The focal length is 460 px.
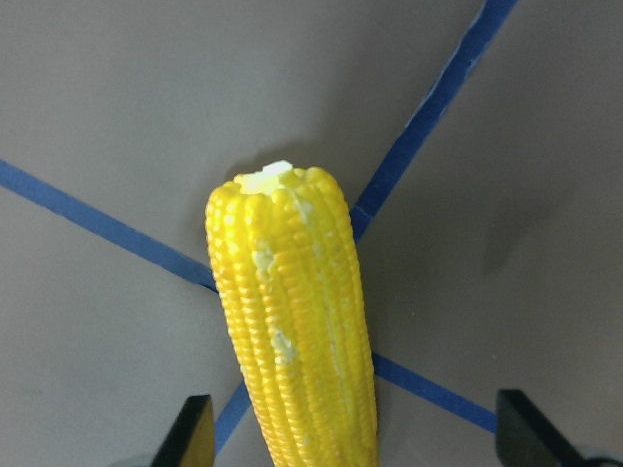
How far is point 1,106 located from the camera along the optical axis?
176mm

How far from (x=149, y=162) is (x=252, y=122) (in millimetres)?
44

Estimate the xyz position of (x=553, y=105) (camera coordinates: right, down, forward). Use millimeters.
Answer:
(95, -50, 181)

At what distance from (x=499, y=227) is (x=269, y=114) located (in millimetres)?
107

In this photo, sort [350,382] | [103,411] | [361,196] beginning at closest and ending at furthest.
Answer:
[350,382]
[361,196]
[103,411]

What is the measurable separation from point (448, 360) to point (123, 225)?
15.6 cm

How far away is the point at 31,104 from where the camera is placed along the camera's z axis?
176mm

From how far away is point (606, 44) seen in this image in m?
0.175

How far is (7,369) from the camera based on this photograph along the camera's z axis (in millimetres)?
212

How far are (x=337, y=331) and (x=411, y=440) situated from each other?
0.106 metres

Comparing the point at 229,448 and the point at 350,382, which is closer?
the point at 350,382

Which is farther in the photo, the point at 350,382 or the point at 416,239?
the point at 416,239

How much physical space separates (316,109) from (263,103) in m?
0.020

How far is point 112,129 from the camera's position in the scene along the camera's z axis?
0.180 metres

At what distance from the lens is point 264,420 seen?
177 millimetres

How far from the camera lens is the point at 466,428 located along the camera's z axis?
0.227 meters

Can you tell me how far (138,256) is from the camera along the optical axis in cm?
19.6

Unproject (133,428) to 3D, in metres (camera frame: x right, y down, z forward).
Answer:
(-0.086, 0.094, 0.223)

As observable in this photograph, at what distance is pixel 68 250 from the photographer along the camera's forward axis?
195 mm

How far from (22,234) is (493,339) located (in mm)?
210

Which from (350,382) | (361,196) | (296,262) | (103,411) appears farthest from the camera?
(103,411)

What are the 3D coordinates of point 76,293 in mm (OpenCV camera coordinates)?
(-102, 26, 201)

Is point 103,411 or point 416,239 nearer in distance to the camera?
point 416,239
